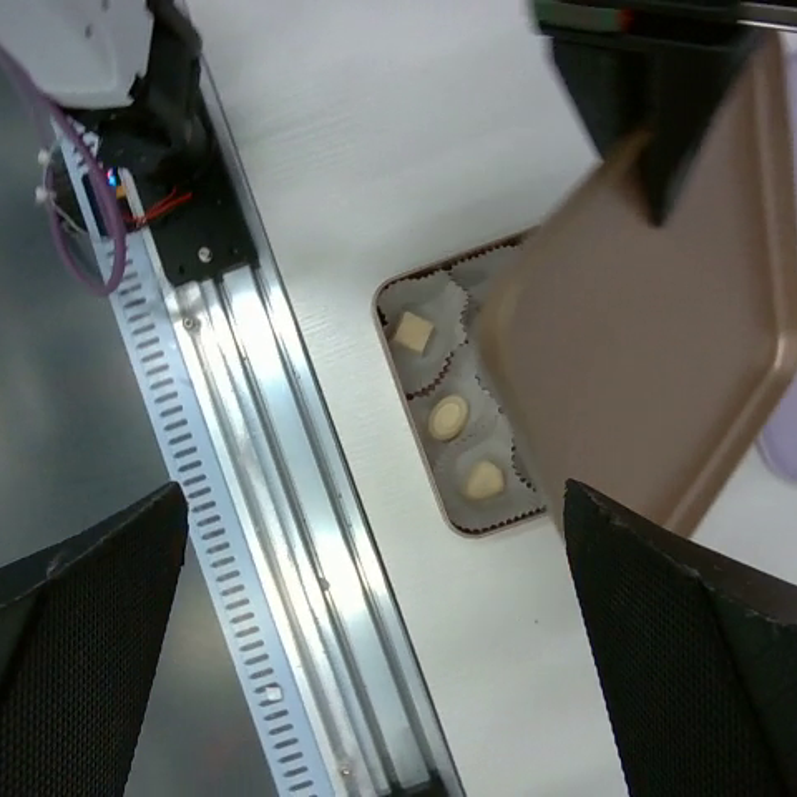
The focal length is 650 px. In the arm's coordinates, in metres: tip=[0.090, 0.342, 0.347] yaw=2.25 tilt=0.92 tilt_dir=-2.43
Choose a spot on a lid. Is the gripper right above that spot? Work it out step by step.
Lid: at (641, 344)
Where the gripper would land: (389, 451)
Gap right in the image ≈ 0.104 m
Gap up in the image ≈ 0.049 m
Image right, in the arm's axes = (cos(yaw), sin(yaw)) = (cos(2.25), sin(2.25)) = (-0.628, 0.778)
Image up, in the arm's axes = (-sin(yaw), cos(yaw)) = (-0.778, -0.628)
Move = gap right × image right + gap up × image up = 0.104 × (-0.628, 0.778) + 0.049 × (-0.778, -0.628) = (-0.103, 0.050) m
Goal = tip + move = (0.090, 0.342) + (-0.103, 0.050) = (-0.013, 0.392) m
Distance to move = √((-0.103)² + 0.050²) = 0.114 m
Lined up (within 0.02 m)? 0.114 ≥ 0.02, so no
